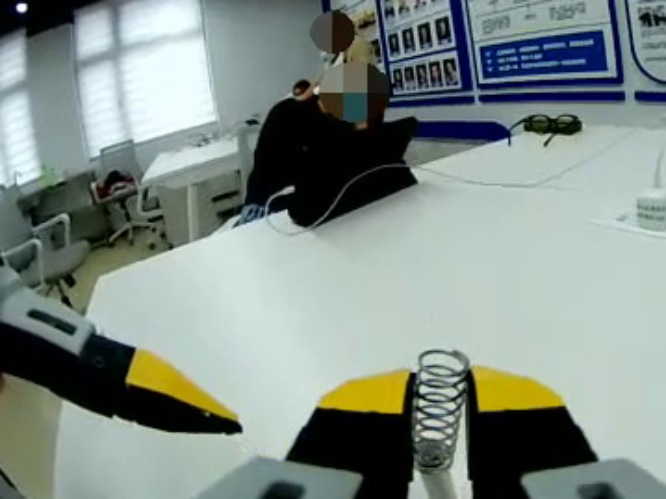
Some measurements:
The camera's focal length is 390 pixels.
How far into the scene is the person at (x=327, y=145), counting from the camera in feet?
approximately 1.9 ft
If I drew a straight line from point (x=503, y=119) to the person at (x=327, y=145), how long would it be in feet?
approximately 7.9 ft
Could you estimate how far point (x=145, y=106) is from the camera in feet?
approximately 12.8 ft
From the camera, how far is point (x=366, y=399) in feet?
approximately 0.3 ft
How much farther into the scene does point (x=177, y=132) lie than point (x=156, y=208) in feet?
approximately 3.3 ft
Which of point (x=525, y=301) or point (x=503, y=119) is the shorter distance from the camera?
point (x=525, y=301)
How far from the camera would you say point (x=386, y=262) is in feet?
approximately 1.4 ft
